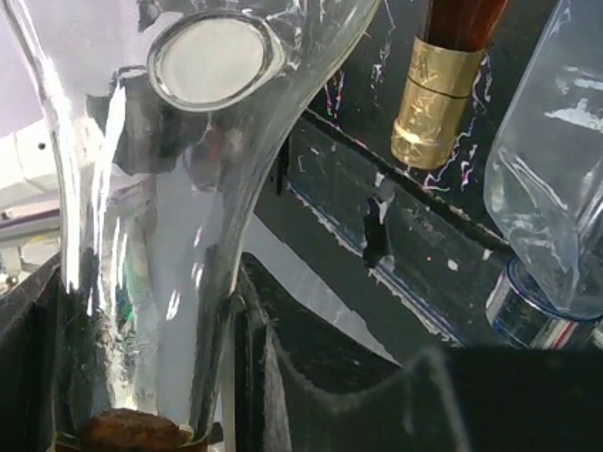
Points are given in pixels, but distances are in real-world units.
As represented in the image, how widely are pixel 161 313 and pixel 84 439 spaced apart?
27mm

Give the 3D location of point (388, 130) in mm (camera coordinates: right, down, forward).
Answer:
(52, -60, 397)

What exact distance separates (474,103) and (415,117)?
0.055 metres

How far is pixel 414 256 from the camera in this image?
16.01 inches

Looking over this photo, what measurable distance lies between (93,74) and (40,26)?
0.012 metres

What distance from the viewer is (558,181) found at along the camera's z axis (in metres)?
0.204

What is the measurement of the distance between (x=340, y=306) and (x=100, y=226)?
0.400 metres

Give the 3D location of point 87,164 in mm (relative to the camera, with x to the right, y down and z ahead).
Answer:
(-37, -10, 101)

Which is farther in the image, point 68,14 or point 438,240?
point 438,240

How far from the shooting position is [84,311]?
10.7cm

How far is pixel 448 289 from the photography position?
386mm

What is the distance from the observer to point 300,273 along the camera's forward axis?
541 millimetres

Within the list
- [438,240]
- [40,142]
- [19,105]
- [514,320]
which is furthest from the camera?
[19,105]

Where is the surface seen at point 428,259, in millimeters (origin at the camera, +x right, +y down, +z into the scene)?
(74, 20, 395)

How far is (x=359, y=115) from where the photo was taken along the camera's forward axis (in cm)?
41.9

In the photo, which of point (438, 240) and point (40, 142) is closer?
point (438, 240)

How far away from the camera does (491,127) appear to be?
12.88 inches

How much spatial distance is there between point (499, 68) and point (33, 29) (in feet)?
0.864

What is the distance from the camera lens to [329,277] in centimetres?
50.0

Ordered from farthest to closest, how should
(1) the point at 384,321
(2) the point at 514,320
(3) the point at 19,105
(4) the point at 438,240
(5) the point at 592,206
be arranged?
(3) the point at 19,105 > (1) the point at 384,321 > (4) the point at 438,240 > (2) the point at 514,320 > (5) the point at 592,206

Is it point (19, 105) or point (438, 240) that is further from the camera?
point (19, 105)

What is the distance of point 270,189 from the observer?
0.552 metres
